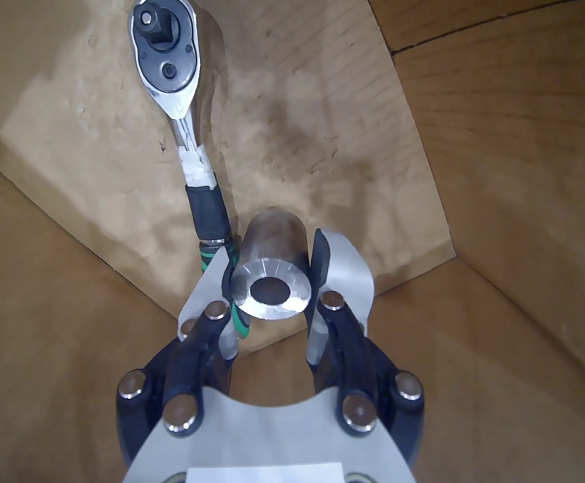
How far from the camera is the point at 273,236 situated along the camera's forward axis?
0.113m

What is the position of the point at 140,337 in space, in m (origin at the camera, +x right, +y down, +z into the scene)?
(-0.107, 0.069, 0.164)

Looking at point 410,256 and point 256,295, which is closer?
point 256,295

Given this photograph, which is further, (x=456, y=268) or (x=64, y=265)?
(x=456, y=268)

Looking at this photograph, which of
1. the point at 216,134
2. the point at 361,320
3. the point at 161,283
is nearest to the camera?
the point at 361,320

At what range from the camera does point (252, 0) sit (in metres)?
0.099

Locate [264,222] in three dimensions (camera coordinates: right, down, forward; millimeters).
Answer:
(-15, -9, 126)

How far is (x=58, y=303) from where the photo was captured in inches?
5.10

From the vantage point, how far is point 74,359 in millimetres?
124

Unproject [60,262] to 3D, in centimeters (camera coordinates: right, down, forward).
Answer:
(-14.5, 1.4, 14.0)

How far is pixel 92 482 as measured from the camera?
0.336 ft

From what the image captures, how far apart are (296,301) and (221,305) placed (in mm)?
34

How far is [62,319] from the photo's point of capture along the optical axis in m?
0.128

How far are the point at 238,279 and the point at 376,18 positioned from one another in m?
0.137

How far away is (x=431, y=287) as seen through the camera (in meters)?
0.192

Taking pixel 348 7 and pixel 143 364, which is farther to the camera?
pixel 143 364

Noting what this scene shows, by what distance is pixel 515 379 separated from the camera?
139 millimetres

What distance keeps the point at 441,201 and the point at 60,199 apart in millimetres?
246

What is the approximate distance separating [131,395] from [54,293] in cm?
11.7

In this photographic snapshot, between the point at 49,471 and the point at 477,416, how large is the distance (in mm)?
225

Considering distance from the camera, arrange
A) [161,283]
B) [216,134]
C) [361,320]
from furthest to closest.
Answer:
[161,283]
[216,134]
[361,320]

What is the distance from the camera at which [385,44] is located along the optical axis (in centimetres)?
11.1

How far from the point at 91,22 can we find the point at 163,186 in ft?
0.279
